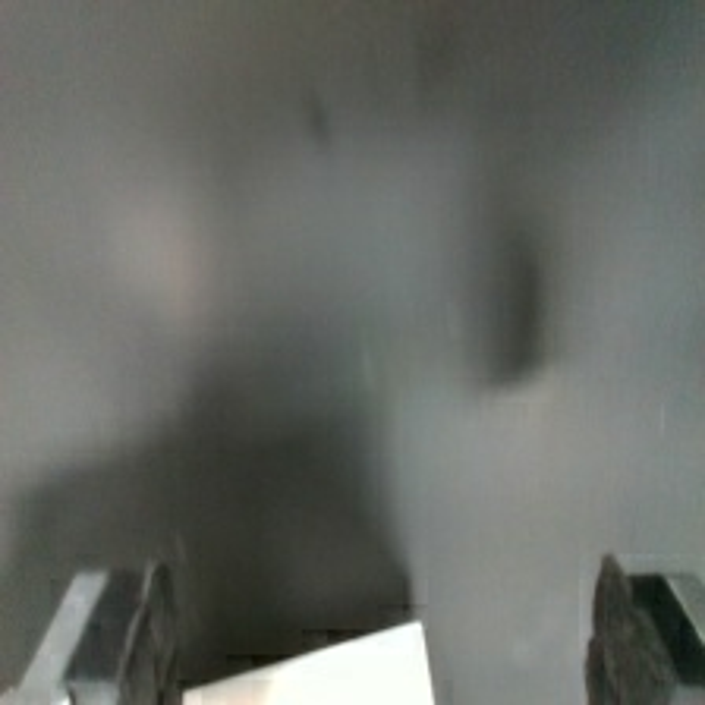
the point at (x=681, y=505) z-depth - 12.4 centimetres
